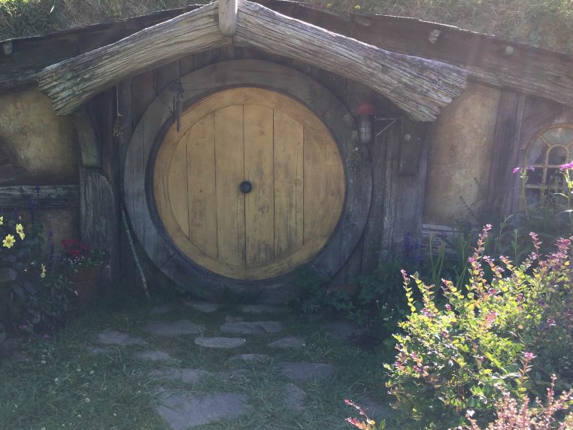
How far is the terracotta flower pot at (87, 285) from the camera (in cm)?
538.3
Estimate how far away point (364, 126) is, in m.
5.426
